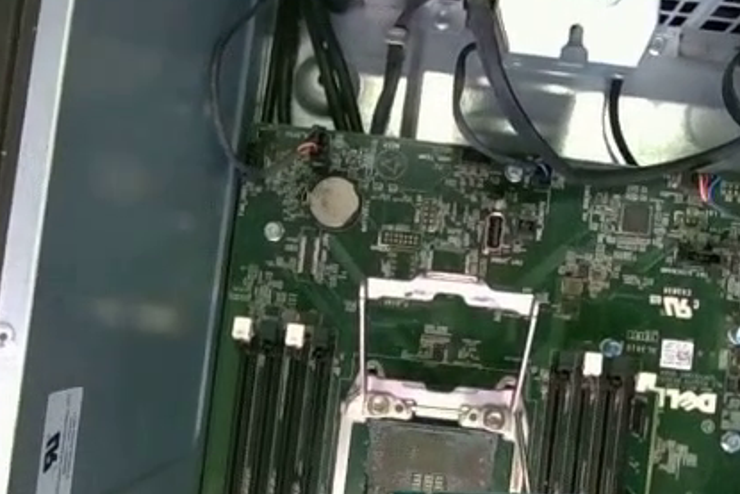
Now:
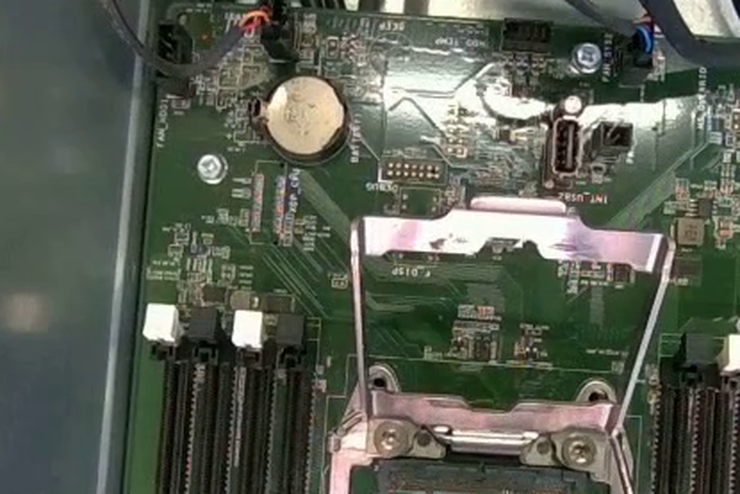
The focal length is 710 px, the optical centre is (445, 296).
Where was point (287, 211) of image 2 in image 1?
[320, 260]
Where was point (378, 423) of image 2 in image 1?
[371, 396]
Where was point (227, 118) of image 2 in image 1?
[284, 199]
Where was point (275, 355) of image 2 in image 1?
[309, 352]
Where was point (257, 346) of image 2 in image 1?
[299, 346]
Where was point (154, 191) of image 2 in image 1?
[236, 243]
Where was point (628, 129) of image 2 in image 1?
[535, 222]
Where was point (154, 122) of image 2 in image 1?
[238, 199]
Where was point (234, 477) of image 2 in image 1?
[279, 425]
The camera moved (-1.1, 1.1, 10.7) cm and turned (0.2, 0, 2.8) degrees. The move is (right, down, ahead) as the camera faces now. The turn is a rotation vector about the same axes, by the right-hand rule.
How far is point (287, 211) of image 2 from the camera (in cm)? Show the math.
In image 1: (320, 260)
Lens distortion: small
Without the rotation = (320, 260) rotated by (-0.2, 0, -2.8) degrees = (318, 269)
Disparity in y = 269 − 211 = 58 px
Pixels from centre = 269 − 296 = -27 px
Depth = (focal length × move down − pixels from centre × move ahead) / disparity = (710 × 1.1 − (-27) × 10.7) / 58 = (781 − (-288.9)) / 58 = 1069.9 / 58 = 18.4 cm
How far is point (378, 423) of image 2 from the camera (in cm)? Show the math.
In image 1: (371, 396)
Lens distortion: small
Without the rotation = (371, 396) rotated by (-0.2, 0, -2.8) degrees = (376, 402)
Disparity in y = 402 − 423 = -21 px
Pixels from centre = 402 − 296 = 106 px
Depth = (focal length × move down − pixels from centre × move ahead) / disparity = (710 × 1.1 − 106 × 10.7) / (-21) = (781 − 1134.2) / (-21) = -353.2 / (-21) = 16.8 cm
